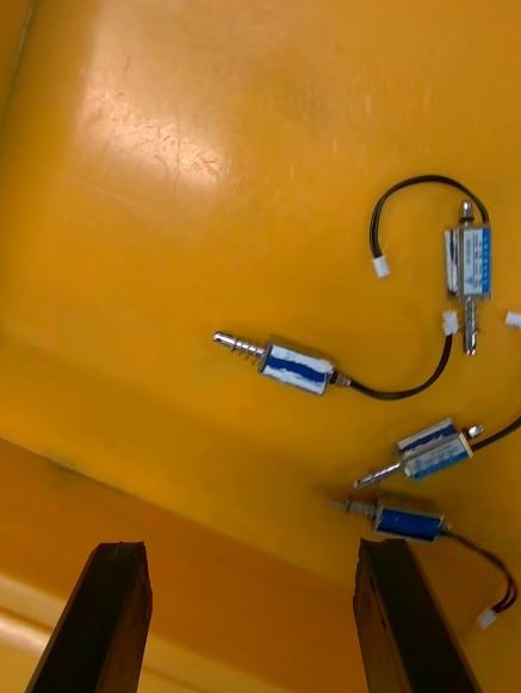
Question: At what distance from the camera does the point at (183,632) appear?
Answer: 18.4cm.

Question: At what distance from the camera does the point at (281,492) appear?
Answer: 23.1cm.

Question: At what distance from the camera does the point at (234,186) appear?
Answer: 19.4cm.

